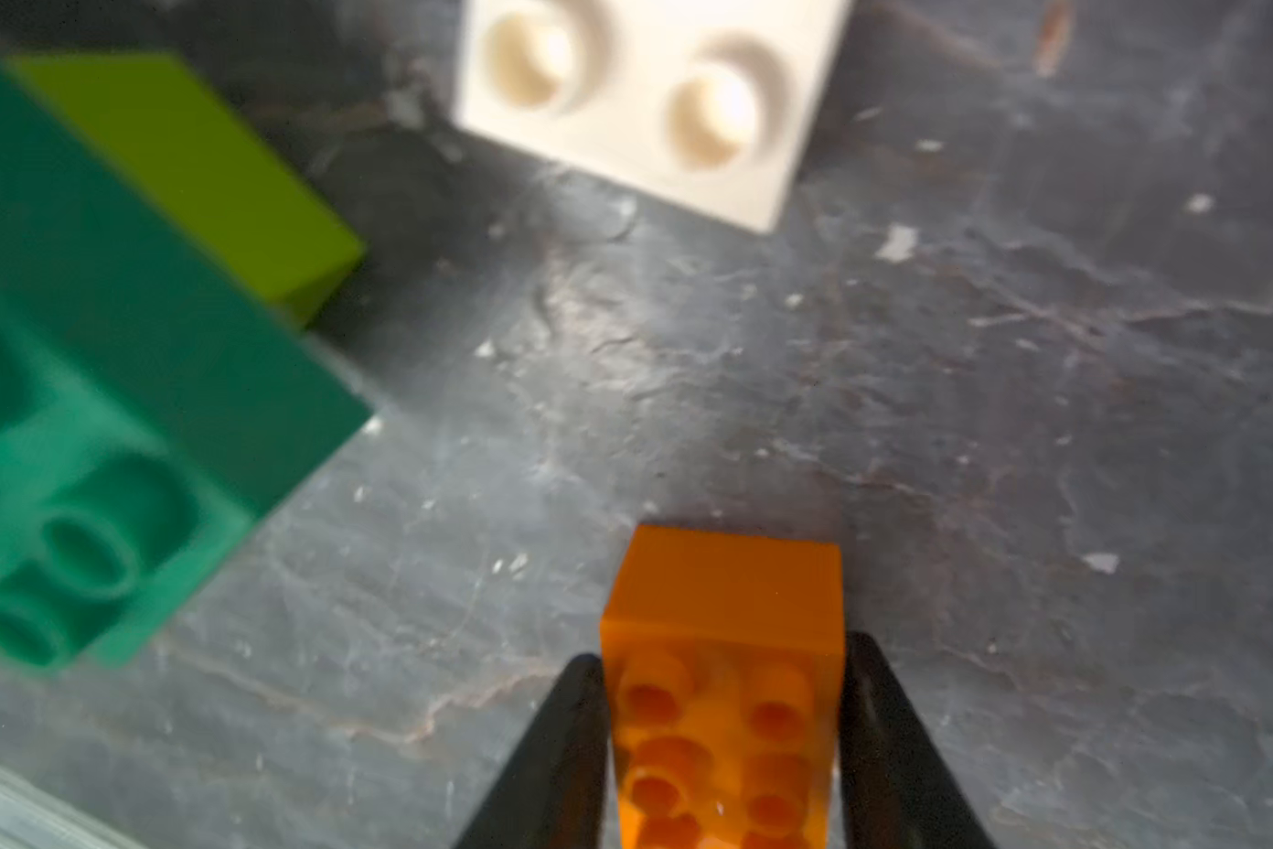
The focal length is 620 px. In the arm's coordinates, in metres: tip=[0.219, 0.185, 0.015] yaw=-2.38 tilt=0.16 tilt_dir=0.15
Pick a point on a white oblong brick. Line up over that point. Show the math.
White oblong brick: pixel (664, 11)
Going straight down, the gripper lands at: (714, 702)
Offset right in the image ≈ -0.004 m
Offset up in the image ≈ 0.088 m
Image right, in the arm's axes = (cos(yaw), sin(yaw)) = (cos(-2.38), sin(-2.38)) = (-0.724, -0.690)
Image up, in the arm's axes = (-sin(yaw), cos(yaw)) = (0.690, -0.724)
Move = offset right × image right + offset up × image up = -0.004 × (-0.724, -0.690) + 0.088 × (0.690, -0.724) = (0.064, -0.061) m
New position = tip + move = (0.219, 0.185) + (0.064, -0.061) = (0.283, 0.124) m
Length of the move = √(0.064² + (-0.061)²) = 0.088 m
Lined up already (within 0.02 m)? 0.088 ≥ 0.02, so no
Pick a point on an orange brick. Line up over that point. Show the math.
Orange brick: pixel (725, 609)
Going straight down, the gripper lands at: (714, 702)
Offset right in the image ≈ 0.002 m
Offset up in the image ≈ 0.022 m
Image right, in the arm's axes = (cos(yaw), sin(yaw)) = (cos(-2.38), sin(-2.38)) = (-0.724, -0.690)
Image up, in the arm's axes = (-sin(yaw), cos(yaw)) = (0.690, -0.724)
Move = offset right × image right + offset up × image up = 0.002 × (-0.724, -0.690) + 0.022 × (0.690, -0.724) = (0.014, -0.017) m
New position = tip + move = (0.219, 0.185) + (0.014, -0.017) = (0.233, 0.168) m
Length of the move = √(0.014² + (-0.017)²) = 0.022 m
Lined up already (within 0.02 m)? 0.022 ≥ 0.02, so no
